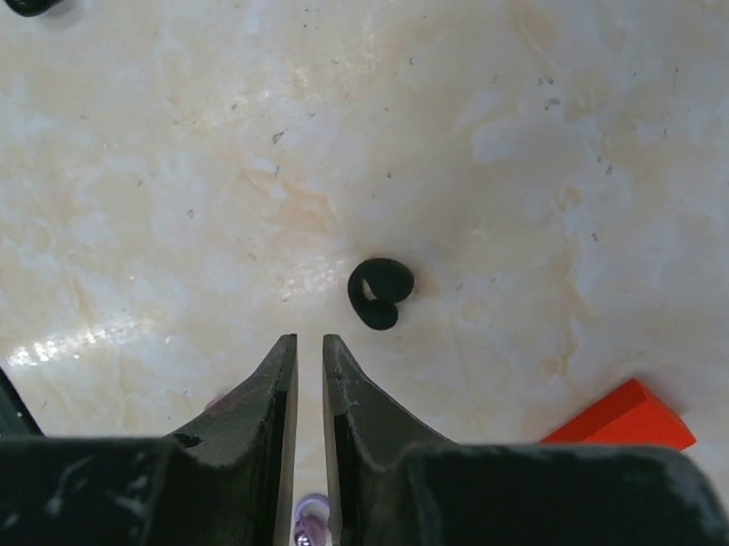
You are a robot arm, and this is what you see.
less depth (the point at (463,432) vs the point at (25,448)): the point at (25,448)
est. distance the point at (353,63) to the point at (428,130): 1.3 inches
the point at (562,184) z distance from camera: 6.5 inches
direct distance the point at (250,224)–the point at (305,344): 2.1 inches
